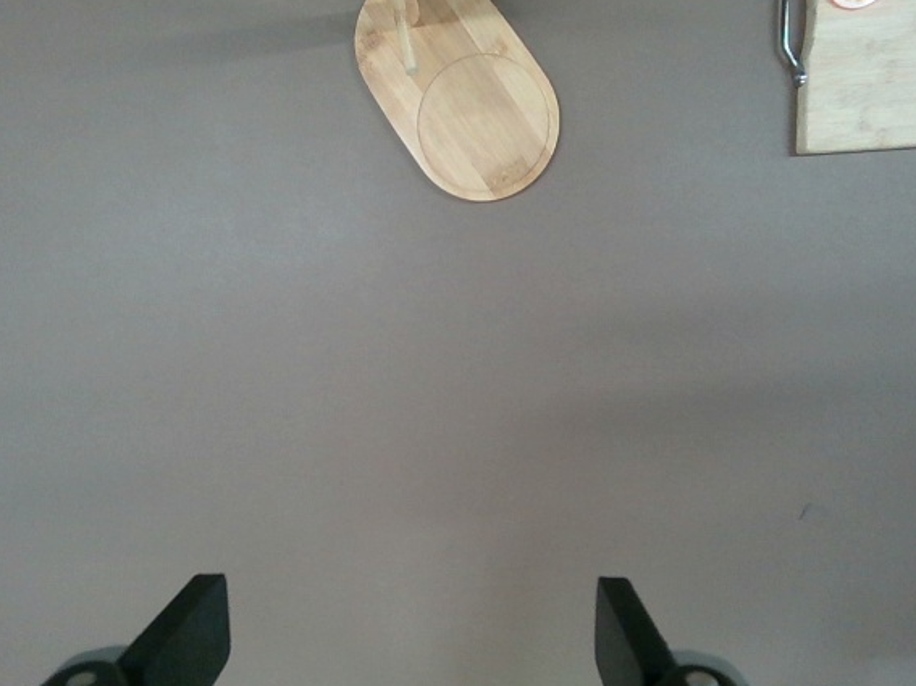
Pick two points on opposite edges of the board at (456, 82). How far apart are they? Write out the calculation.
Physical size: about 13.5 cm
Edges: (393, 127), (519, 38)
Size in pixels = sqrt((519 - 393)^2 + (127 - 38)^2) = 154 px
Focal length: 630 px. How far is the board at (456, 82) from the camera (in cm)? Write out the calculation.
Depth = focal length * physical size / size in pixels = 630 * 13.5 / 154 = 55.2 cm
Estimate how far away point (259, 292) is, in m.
0.61
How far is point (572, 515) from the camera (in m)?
0.64
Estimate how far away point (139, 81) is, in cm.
57.6
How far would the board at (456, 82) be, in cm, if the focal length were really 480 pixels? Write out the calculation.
Depth = focal length * physical size / size in pixels = 480 * 13.5 / 154 = 42.1 cm
